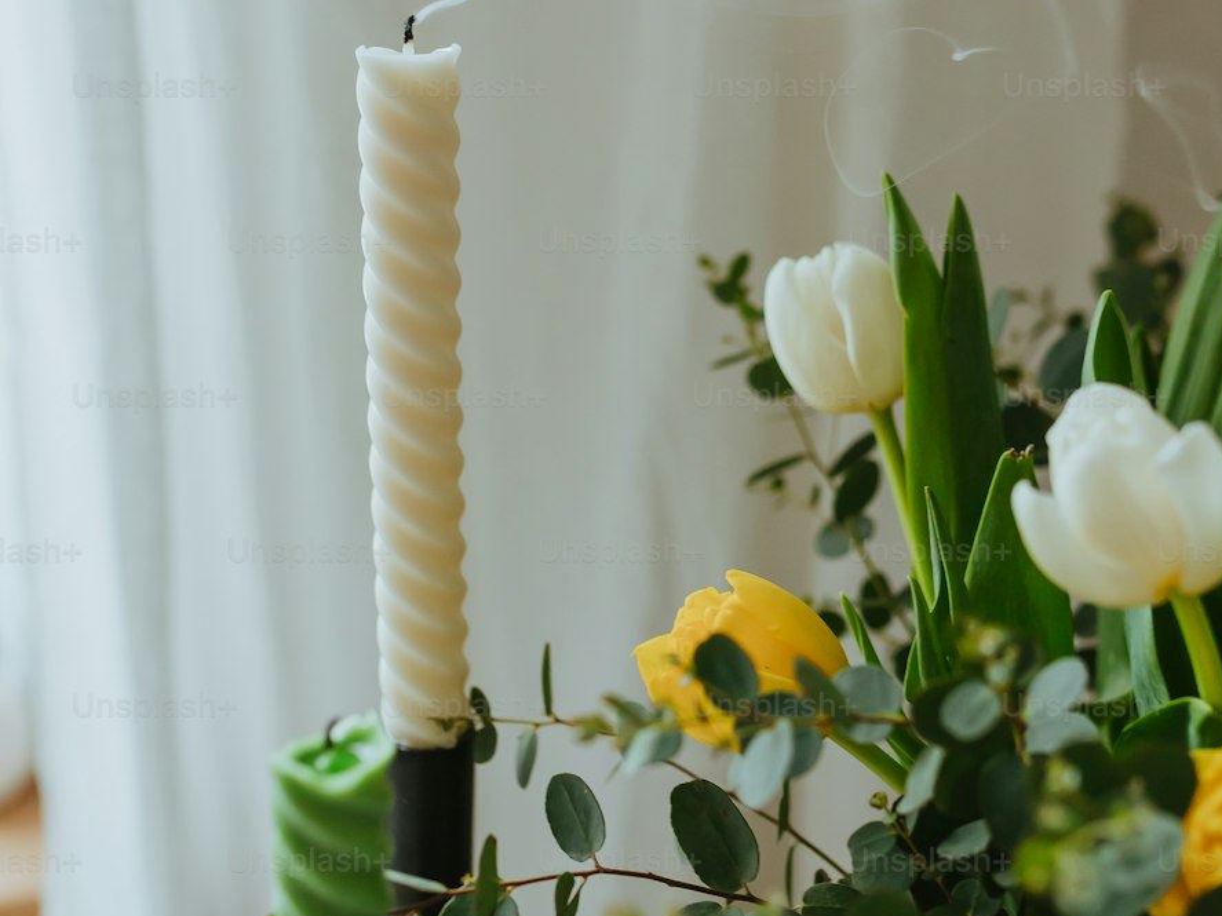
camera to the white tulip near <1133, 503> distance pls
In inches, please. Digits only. 25.8
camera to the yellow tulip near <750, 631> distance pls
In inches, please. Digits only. 29.0
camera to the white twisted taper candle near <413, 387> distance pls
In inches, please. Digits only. 29.1
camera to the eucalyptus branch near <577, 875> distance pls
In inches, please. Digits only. 29.7
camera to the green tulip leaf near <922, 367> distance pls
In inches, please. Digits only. 30.4
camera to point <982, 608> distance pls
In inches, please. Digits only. 29.6
